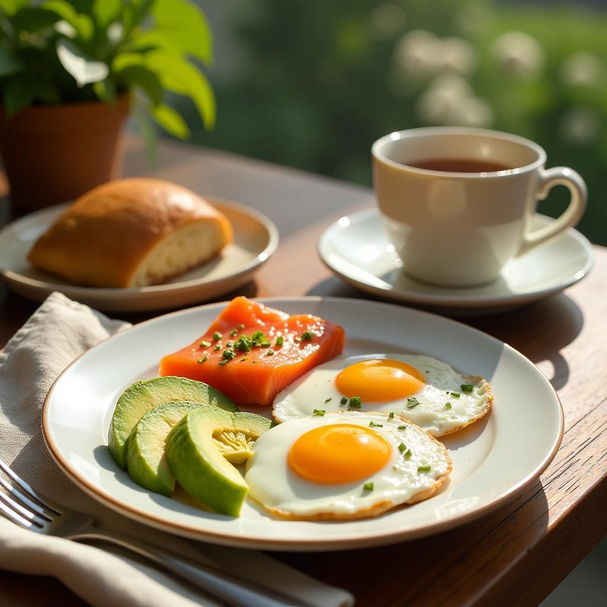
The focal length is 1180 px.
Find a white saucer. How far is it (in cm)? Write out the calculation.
Pixel: (510, 291)
Endpoints: (320, 256), (582, 276)
Apparent span = sqrt((582 - 320)^2 + (276 - 256)^2) = 263 px
Physical span: about 15.7 cm
Depth = focal length * physical span / apparent span = 1180 * 15.7 / 263 = 70.4 cm
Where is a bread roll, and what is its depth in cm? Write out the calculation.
Pixel: (131, 235)
Endpoints: (29, 253), (227, 220)
Apparent span = sqrt((227 - 29)^2 + (253 - 220)^2) = 201 px
Physical span: about 11.9 cm
Depth = focal length * physical span / apparent span = 1180 * 11.9 / 201 = 69.9 cm
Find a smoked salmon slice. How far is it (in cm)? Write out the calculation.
Pixel: (255, 351)
Endpoints: (160, 368), (343, 335)
Apparent span = sqrt((343 - 160)^2 + (368 - 335)^2) = 186 px
Physical span: about 9.2 cm
Depth = focal length * physical span / apparent span = 1180 * 9.2 / 186 = 58.4 cm
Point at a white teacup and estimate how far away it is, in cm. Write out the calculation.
Pixel: (466, 201)
Endpoints: (377, 198), (584, 203)
Apparent span = sqrt((584 - 377)^2 + (203 - 198)^2) = 207 px
Physical span: about 12.1 cm
Depth = focal length * physical span / apparent span = 1180 * 12.1 / 207 = 69.0 cm
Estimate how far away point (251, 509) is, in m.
0.493
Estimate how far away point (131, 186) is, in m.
0.720
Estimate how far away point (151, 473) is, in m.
0.497
